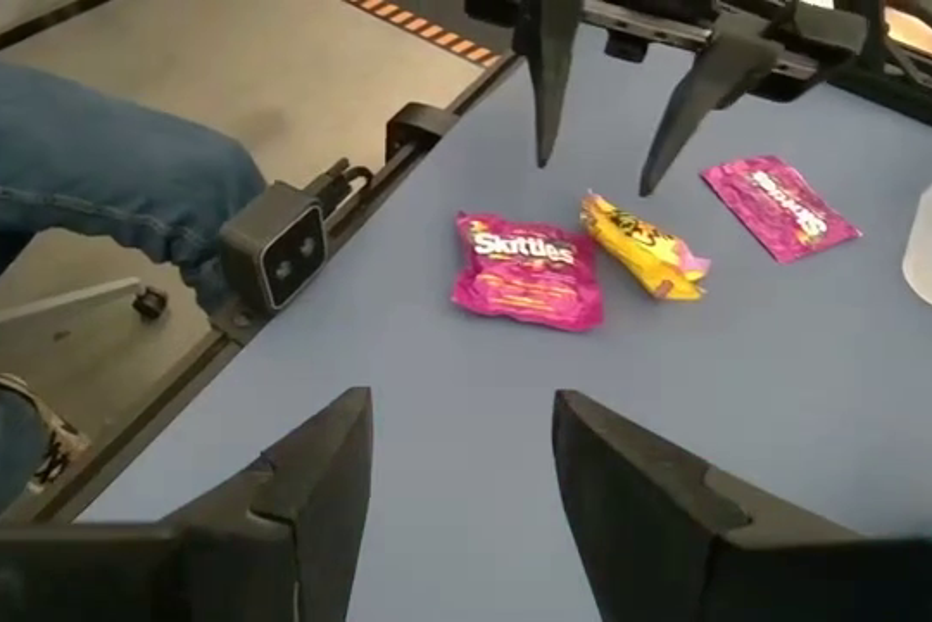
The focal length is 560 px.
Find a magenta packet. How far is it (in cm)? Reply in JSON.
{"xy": [786, 215], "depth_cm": 35.7}
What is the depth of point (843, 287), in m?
0.33
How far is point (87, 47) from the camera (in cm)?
168.2
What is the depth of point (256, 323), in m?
0.28
